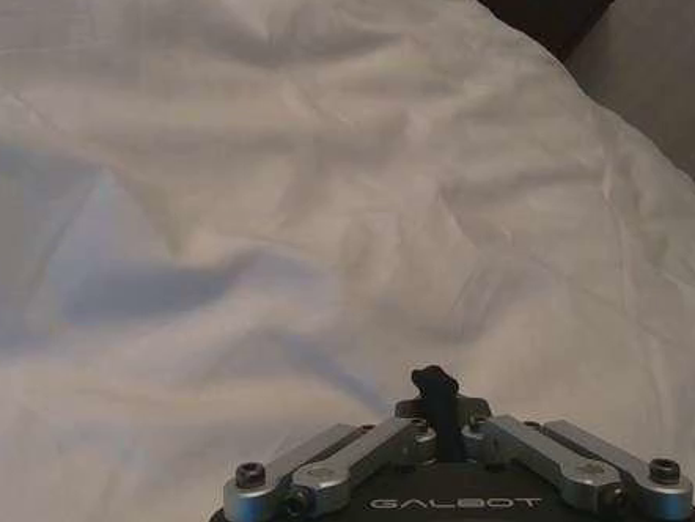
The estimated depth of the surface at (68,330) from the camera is 19 cm.
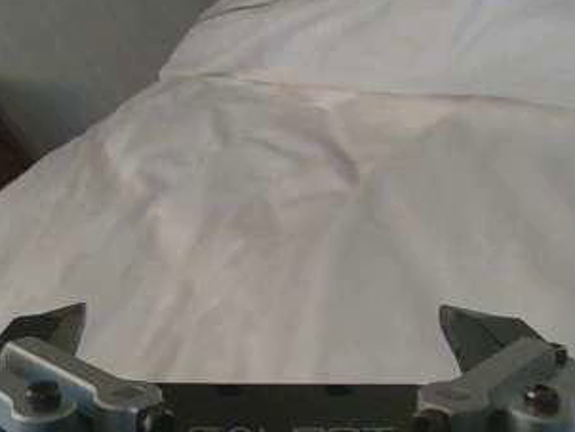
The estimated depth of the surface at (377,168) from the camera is 56 cm.
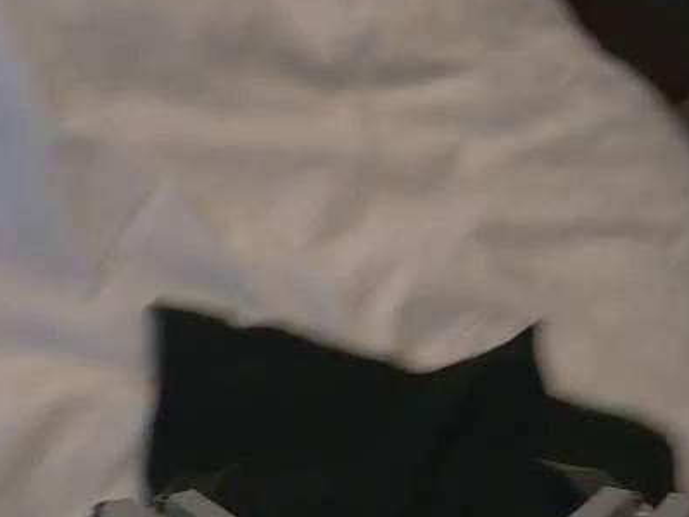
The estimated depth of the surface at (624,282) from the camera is 54 cm.
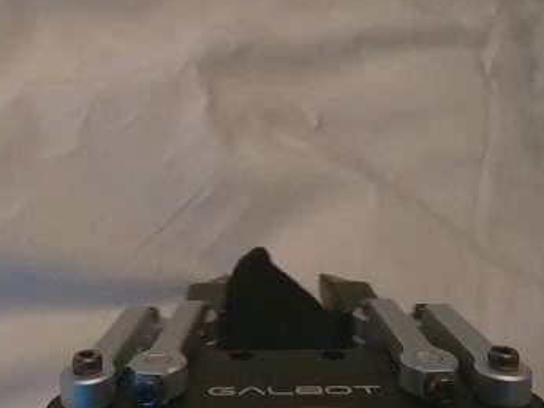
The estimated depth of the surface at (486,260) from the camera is 32 cm.
